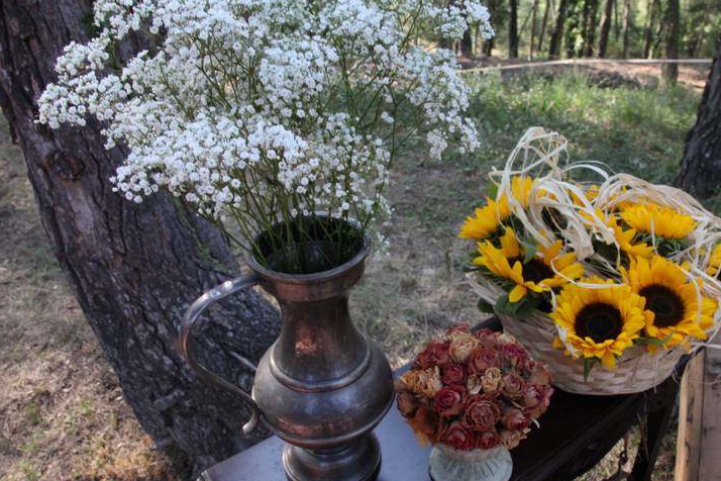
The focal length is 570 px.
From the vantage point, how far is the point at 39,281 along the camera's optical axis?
3.71 m

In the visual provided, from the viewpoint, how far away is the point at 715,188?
3.71 m

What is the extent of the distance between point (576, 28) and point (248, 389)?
17557 millimetres

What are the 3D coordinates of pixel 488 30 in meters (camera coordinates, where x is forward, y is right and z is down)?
(1.02, 0.23, -0.38)

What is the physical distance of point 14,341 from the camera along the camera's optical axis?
3.17 metres

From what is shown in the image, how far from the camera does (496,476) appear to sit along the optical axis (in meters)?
1.16

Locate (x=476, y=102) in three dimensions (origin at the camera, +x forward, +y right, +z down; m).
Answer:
(6.23, 1.27, -1.51)

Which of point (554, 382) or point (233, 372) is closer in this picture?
point (554, 382)

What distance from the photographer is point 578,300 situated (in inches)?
46.4

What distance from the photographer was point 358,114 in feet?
3.68

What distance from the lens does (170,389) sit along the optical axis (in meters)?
2.14

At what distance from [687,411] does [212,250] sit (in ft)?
6.13

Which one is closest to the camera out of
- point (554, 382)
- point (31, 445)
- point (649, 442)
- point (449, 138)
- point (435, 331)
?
point (449, 138)

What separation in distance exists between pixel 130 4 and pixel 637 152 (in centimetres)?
523

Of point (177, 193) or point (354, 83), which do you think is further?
point (354, 83)

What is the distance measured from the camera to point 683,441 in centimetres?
210

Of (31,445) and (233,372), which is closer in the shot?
(233,372)

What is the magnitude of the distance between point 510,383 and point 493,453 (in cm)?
20

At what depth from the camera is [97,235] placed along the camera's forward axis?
75.5 inches

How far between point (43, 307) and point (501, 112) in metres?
4.51

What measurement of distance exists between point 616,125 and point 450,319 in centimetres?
384

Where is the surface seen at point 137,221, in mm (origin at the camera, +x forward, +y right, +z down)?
(1923, -722, -61)

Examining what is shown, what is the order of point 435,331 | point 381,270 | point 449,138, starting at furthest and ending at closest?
point 381,270
point 435,331
point 449,138
